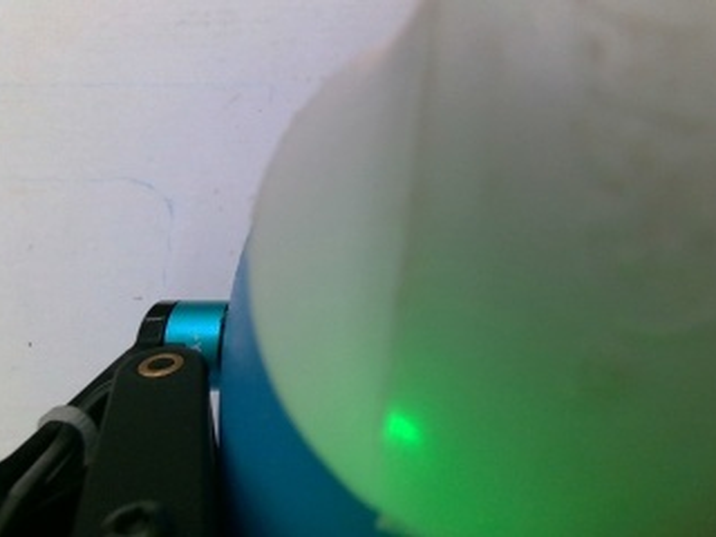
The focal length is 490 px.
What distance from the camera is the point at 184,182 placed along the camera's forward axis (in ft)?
0.987

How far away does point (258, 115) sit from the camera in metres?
0.316

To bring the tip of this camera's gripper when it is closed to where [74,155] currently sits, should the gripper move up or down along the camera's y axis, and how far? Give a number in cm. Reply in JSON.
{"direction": "up", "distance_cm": 7.9}

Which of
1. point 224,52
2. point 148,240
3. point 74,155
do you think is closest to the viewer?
point 148,240

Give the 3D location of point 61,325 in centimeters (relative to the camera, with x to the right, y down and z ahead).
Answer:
(-16.3, 3.1, 27.3)

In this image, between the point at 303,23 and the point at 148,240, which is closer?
the point at 148,240

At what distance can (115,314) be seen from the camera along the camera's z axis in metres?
0.274

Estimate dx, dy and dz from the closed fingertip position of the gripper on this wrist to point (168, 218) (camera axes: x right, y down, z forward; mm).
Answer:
(-126, -37, 180)

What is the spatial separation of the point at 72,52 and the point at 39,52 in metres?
0.023

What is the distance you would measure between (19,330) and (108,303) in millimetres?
49

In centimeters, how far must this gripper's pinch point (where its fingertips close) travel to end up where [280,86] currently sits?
25.5

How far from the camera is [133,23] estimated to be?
34.7 cm

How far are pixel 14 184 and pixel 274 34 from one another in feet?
0.628

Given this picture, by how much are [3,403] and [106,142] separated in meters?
0.162

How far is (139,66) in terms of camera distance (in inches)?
13.11

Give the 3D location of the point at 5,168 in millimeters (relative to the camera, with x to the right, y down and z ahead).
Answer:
(-219, -62, 309)

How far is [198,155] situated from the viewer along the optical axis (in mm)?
307

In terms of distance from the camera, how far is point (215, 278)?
27.9 cm

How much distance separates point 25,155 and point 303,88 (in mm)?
179

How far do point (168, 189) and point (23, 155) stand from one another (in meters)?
0.099

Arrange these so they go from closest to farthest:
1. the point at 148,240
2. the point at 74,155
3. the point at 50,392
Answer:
the point at 50,392, the point at 148,240, the point at 74,155

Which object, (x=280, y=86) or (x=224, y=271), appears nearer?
(x=224, y=271)

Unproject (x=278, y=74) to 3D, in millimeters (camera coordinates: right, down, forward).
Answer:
(-53, -130, 327)

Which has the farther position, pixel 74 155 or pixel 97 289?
pixel 74 155

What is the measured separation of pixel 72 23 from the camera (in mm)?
349

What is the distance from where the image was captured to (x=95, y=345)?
0.879 ft
